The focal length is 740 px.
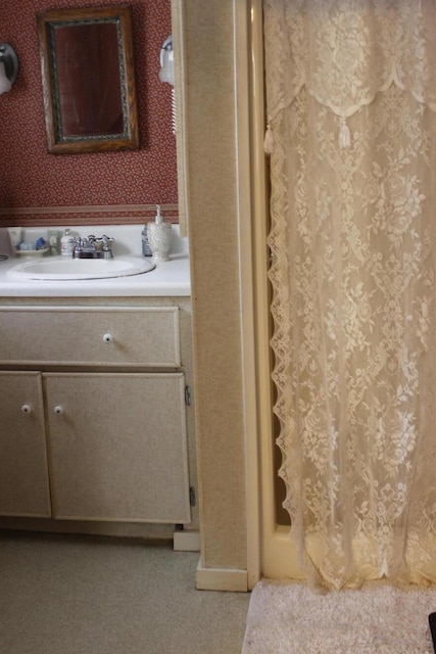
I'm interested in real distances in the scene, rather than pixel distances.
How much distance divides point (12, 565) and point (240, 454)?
2.92 feet

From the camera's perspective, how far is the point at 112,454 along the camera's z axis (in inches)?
98.7

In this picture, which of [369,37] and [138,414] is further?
[138,414]

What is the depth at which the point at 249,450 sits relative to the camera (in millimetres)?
2258

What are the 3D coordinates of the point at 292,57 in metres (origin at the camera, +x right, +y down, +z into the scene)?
(0.20, -0.73, 1.97)

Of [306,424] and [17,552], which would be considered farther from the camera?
[17,552]

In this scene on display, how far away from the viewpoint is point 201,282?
7.11 ft

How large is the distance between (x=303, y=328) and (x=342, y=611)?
817mm

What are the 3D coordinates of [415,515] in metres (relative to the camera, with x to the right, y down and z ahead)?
(0.58, 0.55, 2.26)

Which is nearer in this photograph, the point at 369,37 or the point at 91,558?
the point at 369,37

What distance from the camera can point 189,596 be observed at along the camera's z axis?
2348mm

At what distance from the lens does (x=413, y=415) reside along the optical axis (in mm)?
2162

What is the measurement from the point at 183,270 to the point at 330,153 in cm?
80

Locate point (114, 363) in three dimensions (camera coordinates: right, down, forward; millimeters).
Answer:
(-337, 116, 2448)

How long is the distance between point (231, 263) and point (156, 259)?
0.73m

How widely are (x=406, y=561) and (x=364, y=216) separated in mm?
1051

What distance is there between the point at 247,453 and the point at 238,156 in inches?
34.5

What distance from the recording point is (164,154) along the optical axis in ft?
9.56

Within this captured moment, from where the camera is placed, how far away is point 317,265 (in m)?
2.10

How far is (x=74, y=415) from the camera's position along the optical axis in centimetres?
250

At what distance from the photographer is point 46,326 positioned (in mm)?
2458
